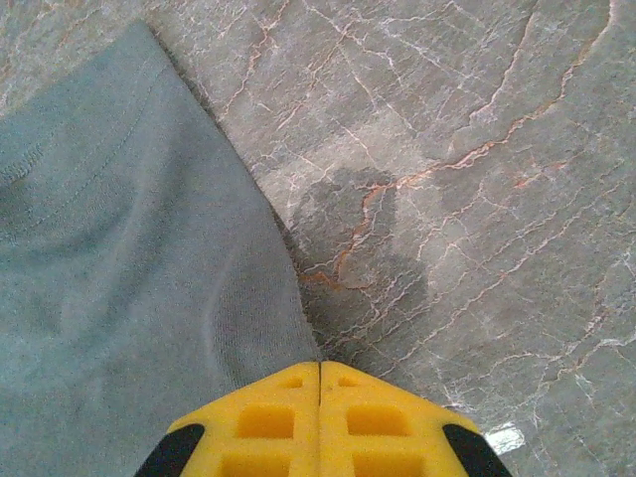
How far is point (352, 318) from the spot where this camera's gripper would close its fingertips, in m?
0.050

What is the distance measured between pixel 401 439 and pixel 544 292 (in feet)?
0.334

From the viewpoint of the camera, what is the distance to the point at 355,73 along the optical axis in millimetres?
135

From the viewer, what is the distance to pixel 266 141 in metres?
0.140

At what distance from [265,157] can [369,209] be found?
0.136 ft

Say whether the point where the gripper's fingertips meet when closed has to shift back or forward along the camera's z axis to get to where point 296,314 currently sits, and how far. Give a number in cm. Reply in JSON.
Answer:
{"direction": "forward", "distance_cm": 4.8}

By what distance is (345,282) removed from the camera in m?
0.141

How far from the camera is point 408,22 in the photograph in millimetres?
132

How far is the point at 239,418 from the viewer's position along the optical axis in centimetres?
6.8

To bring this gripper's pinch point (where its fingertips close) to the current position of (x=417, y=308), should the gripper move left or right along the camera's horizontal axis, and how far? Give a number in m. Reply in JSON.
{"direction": "right", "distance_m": 0.034}

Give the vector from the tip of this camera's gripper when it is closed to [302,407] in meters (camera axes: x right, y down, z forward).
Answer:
(-0.004, -0.004, -0.024)

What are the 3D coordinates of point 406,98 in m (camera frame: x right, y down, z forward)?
(0.029, -0.047, 0.134)

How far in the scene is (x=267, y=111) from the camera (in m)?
0.139

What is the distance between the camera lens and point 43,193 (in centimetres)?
14.5

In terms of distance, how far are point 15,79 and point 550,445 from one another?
24.1 cm

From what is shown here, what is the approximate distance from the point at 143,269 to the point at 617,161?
17.2cm

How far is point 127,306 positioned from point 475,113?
0.145m

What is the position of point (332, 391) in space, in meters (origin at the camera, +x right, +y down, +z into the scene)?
(0.002, 0.030, 0.075)

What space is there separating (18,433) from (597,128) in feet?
0.807

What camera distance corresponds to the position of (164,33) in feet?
0.457

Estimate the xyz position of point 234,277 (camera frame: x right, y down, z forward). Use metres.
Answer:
(-0.032, 0.015, 0.141)

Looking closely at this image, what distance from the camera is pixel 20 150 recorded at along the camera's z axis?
0.146m
